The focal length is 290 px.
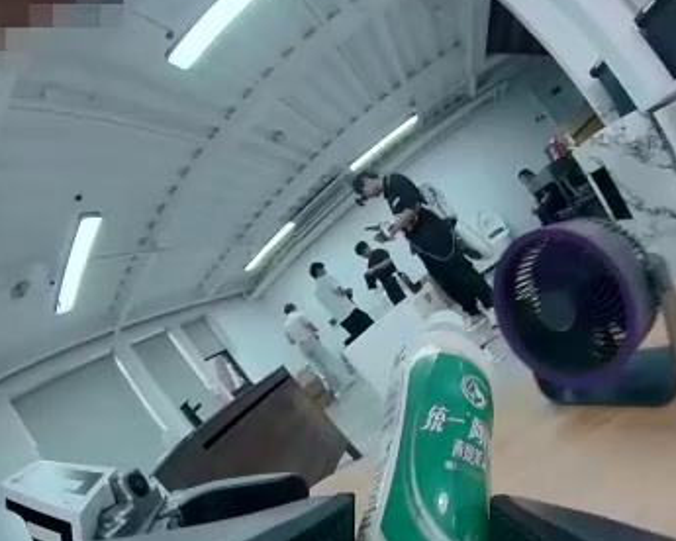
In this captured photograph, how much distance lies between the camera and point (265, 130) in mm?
3301

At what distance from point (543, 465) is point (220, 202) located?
4.17 m

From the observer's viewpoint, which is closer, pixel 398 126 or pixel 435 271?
pixel 435 271

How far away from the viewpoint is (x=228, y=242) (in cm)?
481.9

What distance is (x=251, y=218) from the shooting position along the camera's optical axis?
15.464 ft

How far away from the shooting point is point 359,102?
12.366 feet

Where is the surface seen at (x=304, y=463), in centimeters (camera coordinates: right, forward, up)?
(-20.9, 126.9, -90.8)

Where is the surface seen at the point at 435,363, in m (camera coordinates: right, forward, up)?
(0.038, 0.109, -0.036)

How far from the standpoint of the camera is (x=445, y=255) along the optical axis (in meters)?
2.24

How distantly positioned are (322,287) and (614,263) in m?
3.93

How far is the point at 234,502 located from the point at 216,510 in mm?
14

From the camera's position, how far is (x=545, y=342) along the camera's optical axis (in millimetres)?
238

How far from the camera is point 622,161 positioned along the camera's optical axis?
1395 mm

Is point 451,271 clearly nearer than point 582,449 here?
No

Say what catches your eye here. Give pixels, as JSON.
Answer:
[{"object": "bottle", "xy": [428, 530]}]

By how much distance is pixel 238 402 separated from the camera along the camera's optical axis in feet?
4.26

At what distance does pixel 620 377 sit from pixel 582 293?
0.10 m

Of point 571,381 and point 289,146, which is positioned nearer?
point 571,381
